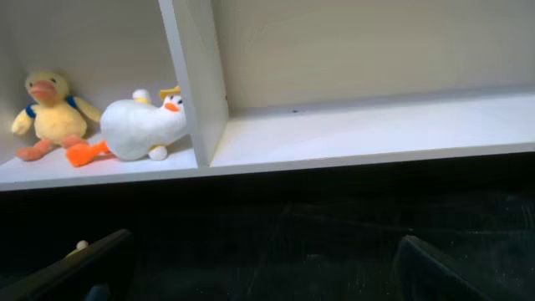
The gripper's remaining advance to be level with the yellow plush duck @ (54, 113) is 30.0 cm.
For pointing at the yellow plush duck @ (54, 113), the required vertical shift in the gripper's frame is down.
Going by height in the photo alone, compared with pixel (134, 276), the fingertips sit higher.
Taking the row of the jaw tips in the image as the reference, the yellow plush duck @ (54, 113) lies above it.
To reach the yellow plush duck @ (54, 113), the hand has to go left.
